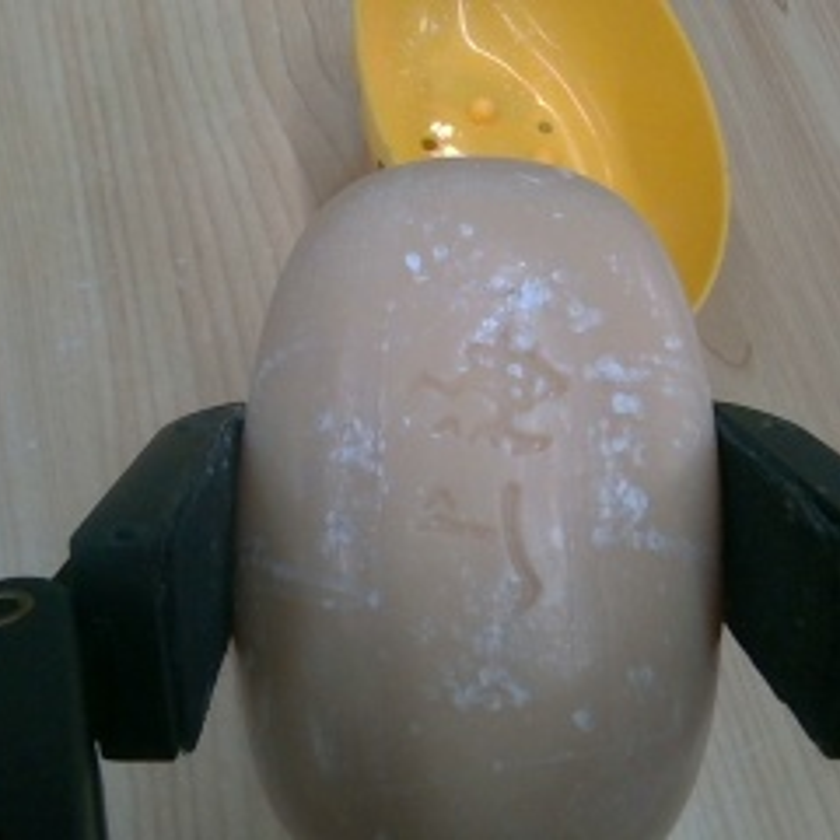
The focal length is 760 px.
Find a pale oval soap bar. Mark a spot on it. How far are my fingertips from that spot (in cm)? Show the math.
Where the fingertips would meet: at (471, 463), depth ≈ 11.2 cm
Pale oval soap bar: at (477, 621), depth ≈ 6.7 cm
Forward = object depth - fingertip depth = 6.7 - 11.2 = -4.5 cm
Right of the fingertips ≈ -0.3 cm
Down from the fingertips ≈ 1.1 cm
Distance = √(forward² + right² + down²) = √((-4.5)² + (-0.3)² + 1.1²) = 4.6 cm
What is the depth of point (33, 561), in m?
0.180
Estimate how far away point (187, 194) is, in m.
0.210
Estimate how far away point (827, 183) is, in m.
0.232
